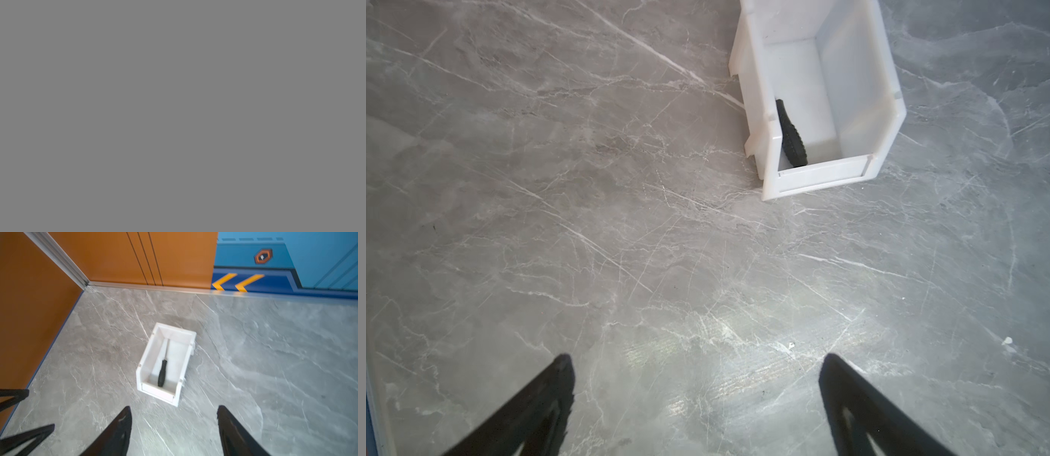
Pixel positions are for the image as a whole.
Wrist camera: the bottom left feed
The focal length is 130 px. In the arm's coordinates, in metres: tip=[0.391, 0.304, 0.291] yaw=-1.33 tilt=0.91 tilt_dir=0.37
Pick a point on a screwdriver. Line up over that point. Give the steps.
Screwdriver: at (162, 373)
Where the gripper would land: (191, 404)
Gap right in the image ~ -0.078 m
Gap up in the image ~ 0.078 m
Image right, in the arm's axes = (cos(yaw), sin(yaw)) = (cos(-1.33), sin(-1.33)) = (0.238, -0.971)
Image up, in the arm's axes = (-sin(yaw), cos(yaw)) = (0.971, 0.238)
Move = gap right * image right + gap up * image up = -0.078 * (0.238, -0.971) + 0.078 * (0.971, 0.238) = (0.057, 0.094) m
Goal = tip + move = (0.391, 0.304) + (0.057, 0.094) = (0.448, 0.398) m
Distance to move = sqrt(0.057**2 + 0.094**2) = 0.110 m
Lined up to begin with (within 0.02 m)? 0.110 >= 0.02, so no
